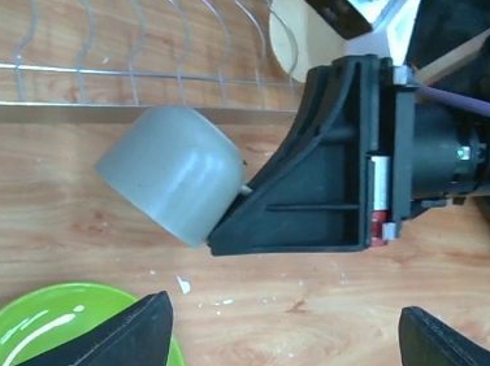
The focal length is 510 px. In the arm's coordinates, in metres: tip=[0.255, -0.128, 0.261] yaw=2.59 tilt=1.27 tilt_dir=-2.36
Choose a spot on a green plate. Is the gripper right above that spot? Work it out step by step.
Green plate: pixel (47, 317)
Going straight down, the gripper lands at: (62, 363)
Gap right in the picture: about -0.017 m
Gap up in the picture: about 0.027 m
Picture right, in the arm's axes = (cos(yaw), sin(yaw)) = (cos(2.59), sin(2.59)) = (-0.852, 0.524)
Picture up, in the arm's axes = (-sin(yaw), cos(yaw)) = (-0.524, -0.852)
Move = gap right * picture right + gap up * picture up = -0.017 * (-0.852, 0.524) + 0.027 * (-0.524, -0.852) = (0.000, -0.032) m
New position = tip + move = (0.255, -0.128) + (0.000, -0.032) = (0.255, -0.160) m
Length of the move = sqrt(0.000^2 + (-0.032)^2) = 0.032 m
Lined up (within 0.02 m)? 0.032 >= 0.02, so no
